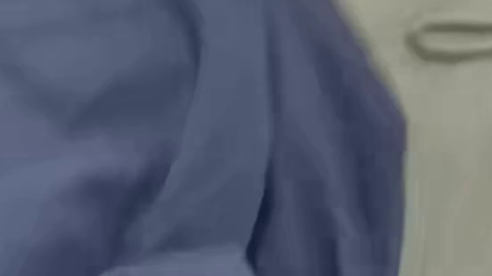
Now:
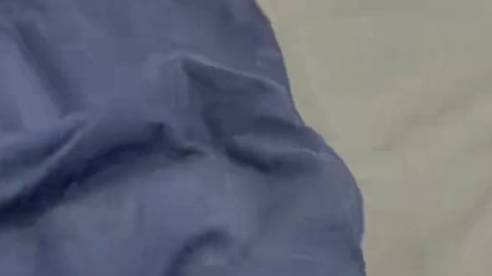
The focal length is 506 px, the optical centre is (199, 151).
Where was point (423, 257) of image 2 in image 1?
out of view
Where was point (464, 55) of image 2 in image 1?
out of view
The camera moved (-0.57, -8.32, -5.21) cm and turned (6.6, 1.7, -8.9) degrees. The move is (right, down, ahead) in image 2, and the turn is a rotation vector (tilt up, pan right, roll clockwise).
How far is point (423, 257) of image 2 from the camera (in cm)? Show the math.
Same point in image 1: out of view, so can't triangulate
Depth ≈ 23.6 cm
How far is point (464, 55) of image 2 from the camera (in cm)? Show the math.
Same point in image 1: out of view, so can't triangulate
Depth ≈ 34.3 cm
